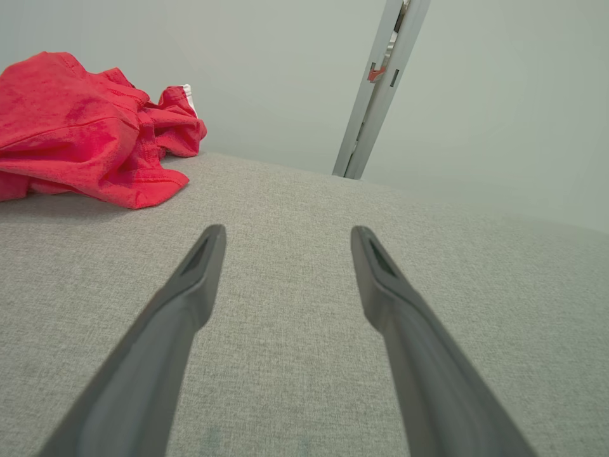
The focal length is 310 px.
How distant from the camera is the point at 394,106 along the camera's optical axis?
27.01 inches

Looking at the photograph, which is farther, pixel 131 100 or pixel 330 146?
pixel 330 146

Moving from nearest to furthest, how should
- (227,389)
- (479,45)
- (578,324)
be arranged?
(227,389) < (578,324) < (479,45)

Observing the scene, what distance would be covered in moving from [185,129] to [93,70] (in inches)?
15.58

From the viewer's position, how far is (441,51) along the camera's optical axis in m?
0.628

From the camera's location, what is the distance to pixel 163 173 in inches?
12.26

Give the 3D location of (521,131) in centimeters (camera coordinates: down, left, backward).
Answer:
(-22.7, -50.8, -74.5)

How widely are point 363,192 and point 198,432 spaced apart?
1.129ft

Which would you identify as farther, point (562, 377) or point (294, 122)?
point (294, 122)

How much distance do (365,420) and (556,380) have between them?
0.541 feet

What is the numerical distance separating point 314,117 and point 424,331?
66.7cm

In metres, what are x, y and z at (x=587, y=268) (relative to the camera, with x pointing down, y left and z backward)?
(0.050, -0.352, -0.403)

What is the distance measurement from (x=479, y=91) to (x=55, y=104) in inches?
30.06

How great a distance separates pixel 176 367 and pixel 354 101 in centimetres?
69.1

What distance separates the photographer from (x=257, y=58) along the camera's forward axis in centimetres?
60.0

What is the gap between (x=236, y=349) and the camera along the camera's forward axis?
0.197 m

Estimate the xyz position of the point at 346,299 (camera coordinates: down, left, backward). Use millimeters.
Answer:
(57, -33, -252)

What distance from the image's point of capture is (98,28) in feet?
1.770

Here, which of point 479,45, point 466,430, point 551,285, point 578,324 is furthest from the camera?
point 479,45

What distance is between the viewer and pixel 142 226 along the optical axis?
0.853 feet

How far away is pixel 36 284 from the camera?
0.194 m

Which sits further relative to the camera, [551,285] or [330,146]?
[330,146]

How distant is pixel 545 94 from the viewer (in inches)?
27.44
